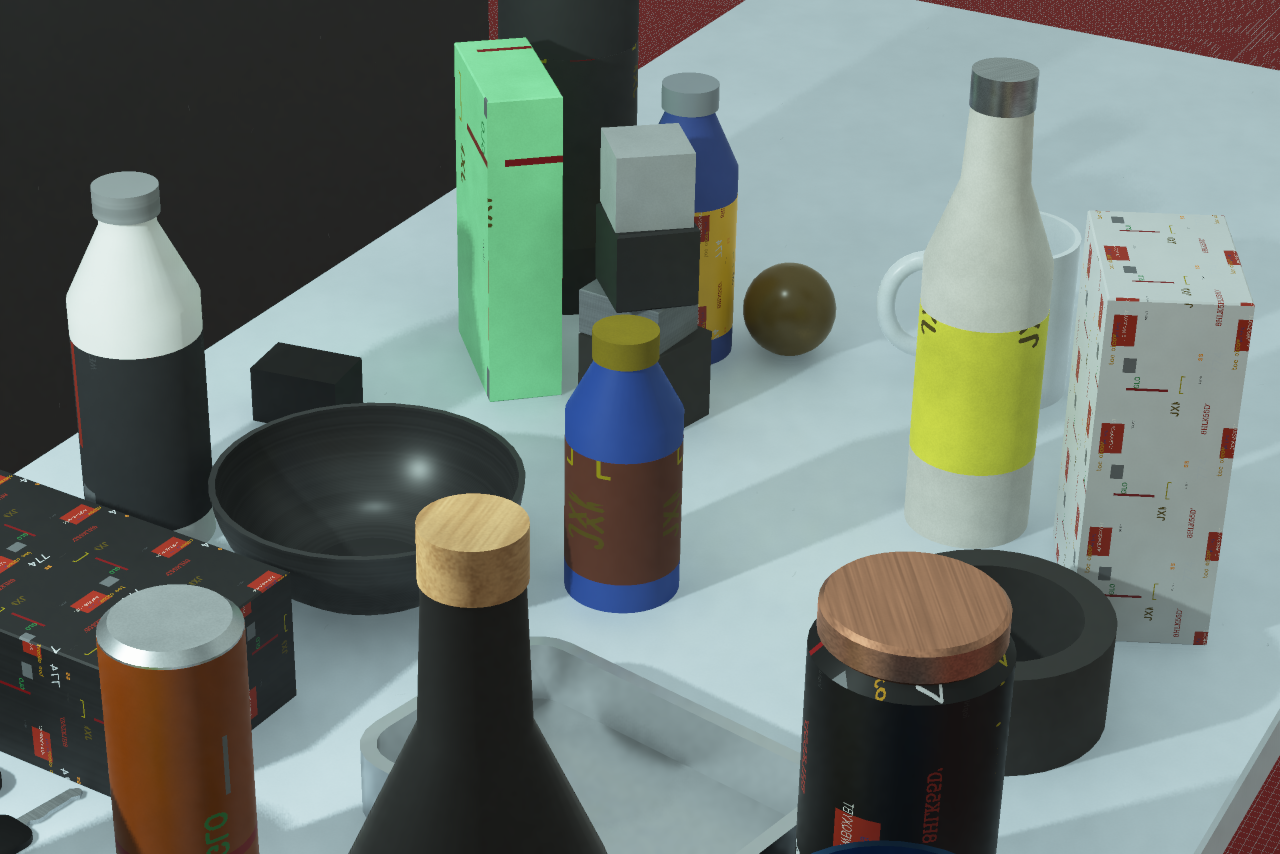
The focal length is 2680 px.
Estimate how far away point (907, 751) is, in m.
0.939
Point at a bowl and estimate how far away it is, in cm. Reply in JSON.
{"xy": [353, 496], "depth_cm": 127.8}
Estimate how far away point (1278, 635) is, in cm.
121.3
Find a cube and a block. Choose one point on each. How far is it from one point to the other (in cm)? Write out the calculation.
Cube: pixel (647, 266), depth ≈ 131.6 cm
Block: pixel (647, 177), depth ≈ 129.6 cm
Gap across the image ≈ 4.2 cm
Depth gap = 131.6 − 129.6 = 2.0 cm
Total distance = √(gap across the image² + depth gap²) = √(4.2² + 2.0²) = 4.7 cm
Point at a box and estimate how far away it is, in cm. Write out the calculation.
Location: (509, 217)
Edge pixels: (507, 39), (513, 399)
Span in pixels = √((513 − 507)² + (399 − 39)²) = 360 px
Actual span ≈ 18.6 cm
Depth = focal length × actual span ÷ span in pixels = 2680 × 18.6 ÷ 360 = 138.5 cm
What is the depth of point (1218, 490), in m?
1.165
